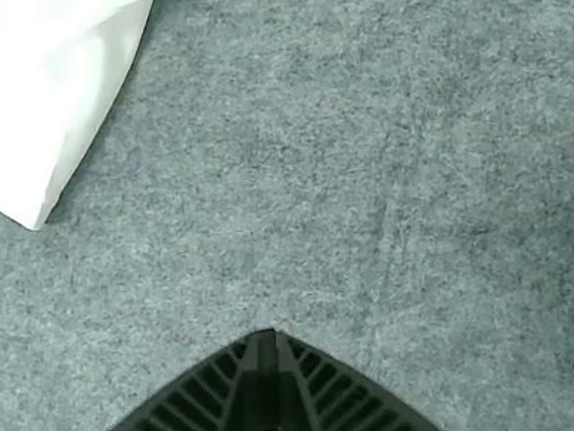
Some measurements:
In the real scene, pixel (341, 239) and pixel (118, 40) are separated by 14cm, point to point.
As the crow flies, pixel (142, 291) to pixel (301, 332) is 8cm.
Pixel (536, 285) and pixel (338, 108) sit about 12cm from each other.
Measured from the camera, pixel (338, 108) is 31cm away.
The range from the camera to pixel (351, 343) is 29cm.
Of pixel (118, 40) and pixel (536, 285), the lower depth value goes to pixel (536, 285).
Pixel (142, 291) sits 31cm from the camera.
